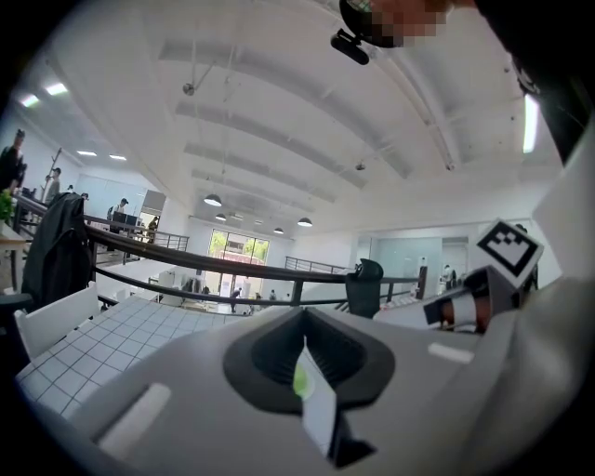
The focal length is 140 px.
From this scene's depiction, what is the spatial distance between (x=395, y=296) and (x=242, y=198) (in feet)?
19.362

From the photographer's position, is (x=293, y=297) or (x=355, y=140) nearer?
(x=293, y=297)

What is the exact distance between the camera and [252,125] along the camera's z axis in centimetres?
258.6

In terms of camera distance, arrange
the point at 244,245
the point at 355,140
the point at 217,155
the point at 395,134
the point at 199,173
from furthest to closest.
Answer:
the point at 244,245
the point at 199,173
the point at 217,155
the point at 355,140
the point at 395,134

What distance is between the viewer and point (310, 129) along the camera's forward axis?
2.566 meters

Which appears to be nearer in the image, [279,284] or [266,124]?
[266,124]

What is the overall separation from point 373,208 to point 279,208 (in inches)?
151.71

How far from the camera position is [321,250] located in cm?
551.4

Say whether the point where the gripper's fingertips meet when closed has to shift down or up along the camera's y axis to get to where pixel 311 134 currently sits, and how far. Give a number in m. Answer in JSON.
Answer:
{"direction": "up", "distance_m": 2.379}

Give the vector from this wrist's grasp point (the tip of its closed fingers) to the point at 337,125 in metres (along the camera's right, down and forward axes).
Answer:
(0.667, -2.095, 1.951)

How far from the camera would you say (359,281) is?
99.7 centimetres

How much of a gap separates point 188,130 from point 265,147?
6.939 feet

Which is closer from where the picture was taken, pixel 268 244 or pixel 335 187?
pixel 335 187

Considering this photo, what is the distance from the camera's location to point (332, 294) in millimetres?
2607

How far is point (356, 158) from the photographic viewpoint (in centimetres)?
311.6

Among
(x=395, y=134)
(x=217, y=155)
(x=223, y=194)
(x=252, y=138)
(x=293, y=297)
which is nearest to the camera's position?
(x=293, y=297)

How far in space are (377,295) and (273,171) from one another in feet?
14.385

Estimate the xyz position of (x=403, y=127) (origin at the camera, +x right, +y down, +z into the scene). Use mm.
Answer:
(1946, -2106, 1875)

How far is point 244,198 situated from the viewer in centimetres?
552.2

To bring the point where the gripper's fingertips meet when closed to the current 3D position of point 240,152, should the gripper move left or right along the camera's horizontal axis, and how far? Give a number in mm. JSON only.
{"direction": "left", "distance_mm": 1699}

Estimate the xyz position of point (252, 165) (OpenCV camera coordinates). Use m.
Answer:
(-1.479, -2.284, 3.920)

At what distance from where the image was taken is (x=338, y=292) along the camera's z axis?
2570mm

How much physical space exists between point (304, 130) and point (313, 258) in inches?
175.21

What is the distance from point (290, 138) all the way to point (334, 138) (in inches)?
39.79

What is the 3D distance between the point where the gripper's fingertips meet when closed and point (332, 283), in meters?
1.067

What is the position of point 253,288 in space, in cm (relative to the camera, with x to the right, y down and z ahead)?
(-188.1, 201.0, 528.9)

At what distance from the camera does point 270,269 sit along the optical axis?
2.804ft
